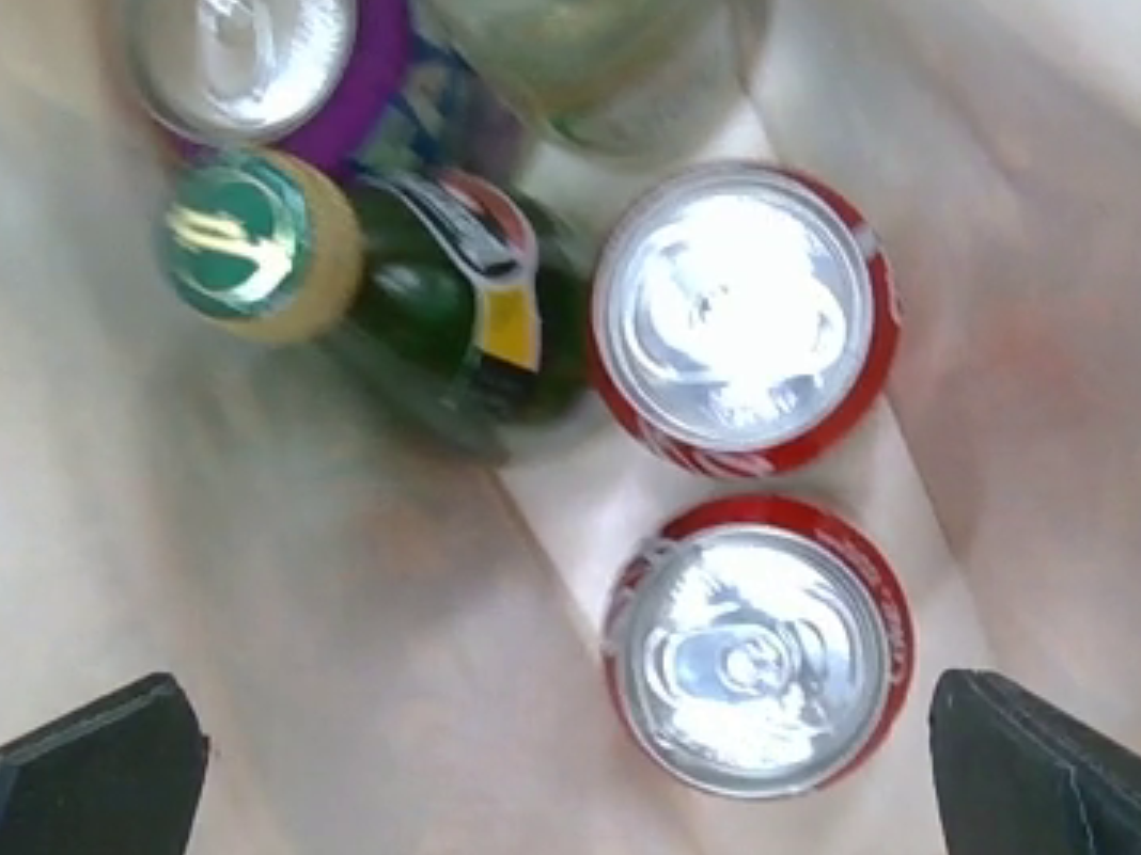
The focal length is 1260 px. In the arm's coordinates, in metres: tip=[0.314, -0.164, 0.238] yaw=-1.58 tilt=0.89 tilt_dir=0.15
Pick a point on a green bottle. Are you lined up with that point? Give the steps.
Green bottle: at (443, 286)
Where the gripper would land if lowered straight down: (680, 636)
Error right in the picture ~ -0.042 m
Error up in the picture ~ 0.067 m
Picture right, in the arm's axes = (cos(yaw), sin(yaw)) = (cos(-1.58), sin(-1.58)) = (-0.009, -1.000)
Picture up, in the arm's axes = (-sin(yaw), cos(yaw)) = (1.000, -0.009)
Move = error right * picture right + error up * picture up = -0.042 * (-0.009, -1.000) + 0.067 * (1.000, -0.009) = (0.067, 0.041) m
Target = tip + move = (0.314, -0.164) + (0.067, 0.041) = (0.381, -0.123) m
Distance to move = sqrt(0.067**2 + 0.041**2) = 0.079 m
Lined up (within 0.02 m)? 0.079 >= 0.02, so no
